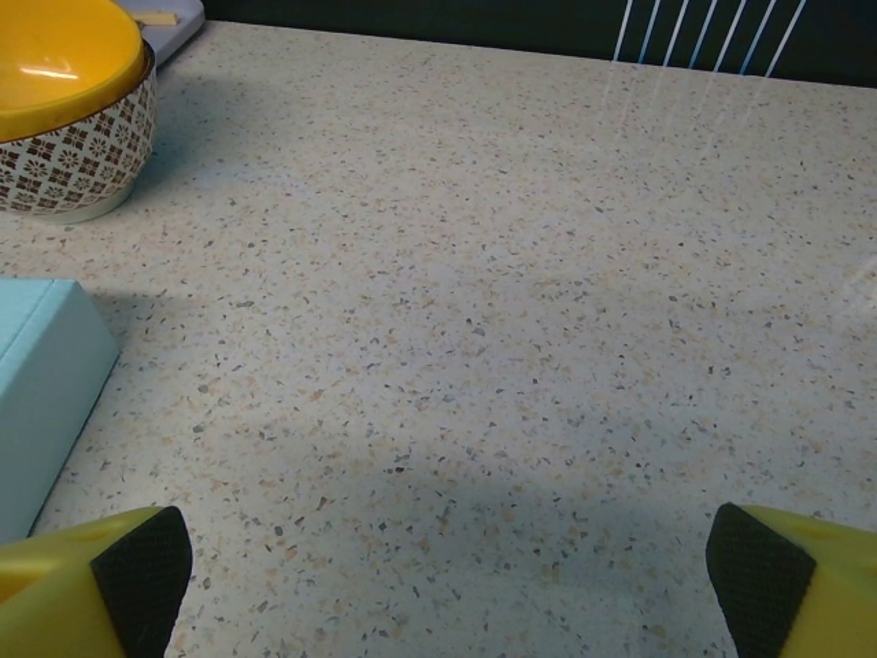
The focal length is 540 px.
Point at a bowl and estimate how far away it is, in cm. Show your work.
Pixel: (69, 174)
Edges: (7, 210), (157, 106)
Size in the image = sqrt((157 - 7)**2 + (210 - 106)**2) = 183 px
Physical size ~ 7.8 cm
Distance = focal length * physical size / size in the image = 540 * 7.8 / 183 = 23.0 cm
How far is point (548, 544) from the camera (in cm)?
17.0
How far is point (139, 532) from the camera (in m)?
0.080
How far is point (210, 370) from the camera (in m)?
0.209
